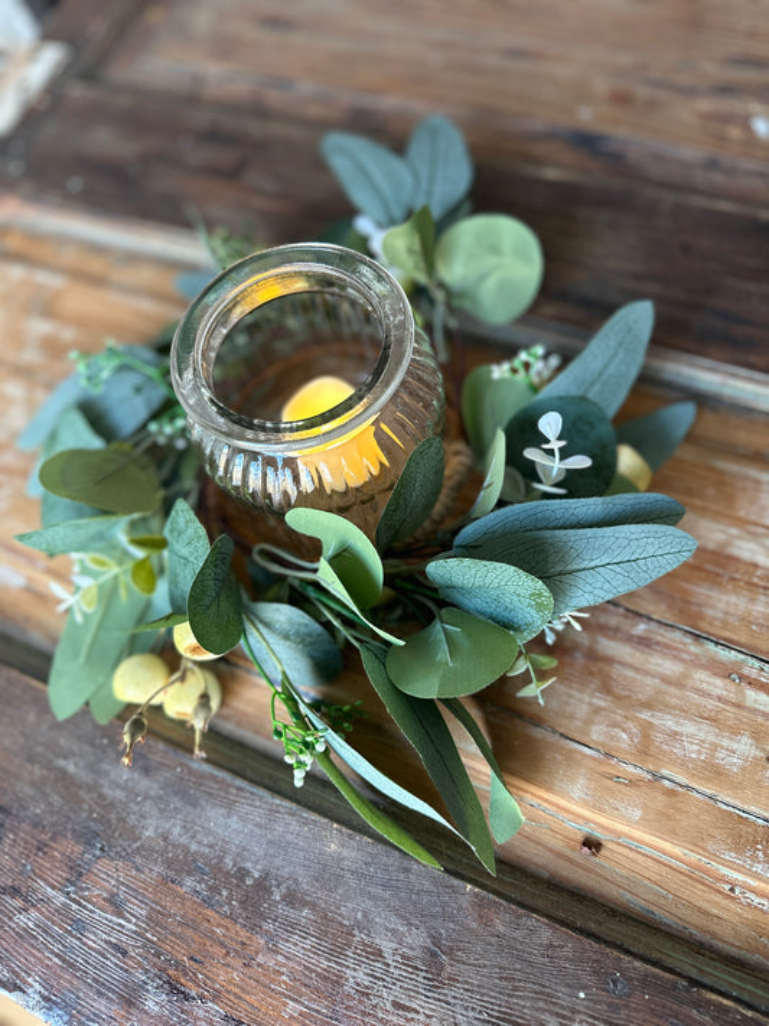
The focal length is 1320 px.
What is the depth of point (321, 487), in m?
0.486
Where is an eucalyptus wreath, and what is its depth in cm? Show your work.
Position in the image: (423, 544)
Edges: (54, 700), (642, 360)
Apparent span = √((642 − 54)² + (700 − 360)²) = 679 px
True span ≈ 26.5 cm
Depth = focal length × true span ÷ apparent span = 1320 × 26.5 ÷ 679 = 51.5 cm
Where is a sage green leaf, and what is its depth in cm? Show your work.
Position in the image: (596, 559)
Edges: (432, 564), (691, 553)
Apparent span = √((691 − 432)² + (564 − 553)²) = 259 px
True span ≈ 9.1 cm
Depth = focal length × true span ÷ apparent span = 1320 × 9.1 ÷ 259 = 46.4 cm
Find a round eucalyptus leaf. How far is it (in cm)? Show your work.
Position in the image: (576, 436)
Edges: (512, 417), (615, 466)
Apparent span = √((615 − 512)² + (466 − 417)²) = 114 px
True span ≈ 4.3 cm
Depth = focal length × true span ÷ apparent span = 1320 × 4.3 ÷ 114 = 49.8 cm
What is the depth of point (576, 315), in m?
0.608
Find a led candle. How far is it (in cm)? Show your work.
Position in the image: (348, 449)
Edges: (308, 381), (359, 485)
Apparent span = √((359 − 308)² + (485 − 381)²) = 116 px
True span ≈ 4.3 cm
Depth = focal length × true span ÷ apparent span = 1320 × 4.3 ÷ 116 = 48.9 cm
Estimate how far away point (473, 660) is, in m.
0.458
